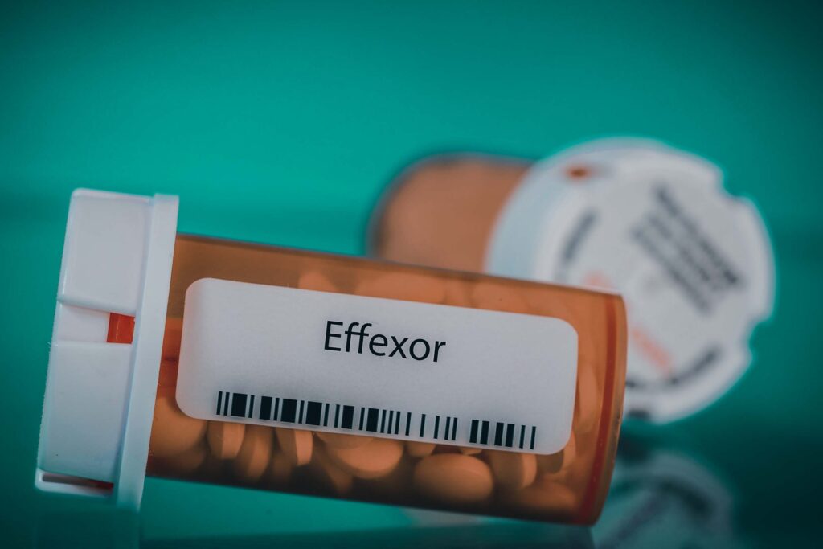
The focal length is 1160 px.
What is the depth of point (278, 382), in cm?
14.7
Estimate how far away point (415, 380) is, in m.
0.151
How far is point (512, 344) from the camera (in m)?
0.152
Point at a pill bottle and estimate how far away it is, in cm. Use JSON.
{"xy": [323, 375], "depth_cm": 14.8}
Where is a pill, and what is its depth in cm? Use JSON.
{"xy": [403, 287], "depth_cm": 15.4}
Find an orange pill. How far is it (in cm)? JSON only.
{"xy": [587, 393], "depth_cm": 15.5}
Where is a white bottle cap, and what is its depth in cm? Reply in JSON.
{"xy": [101, 367], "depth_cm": 14.0}
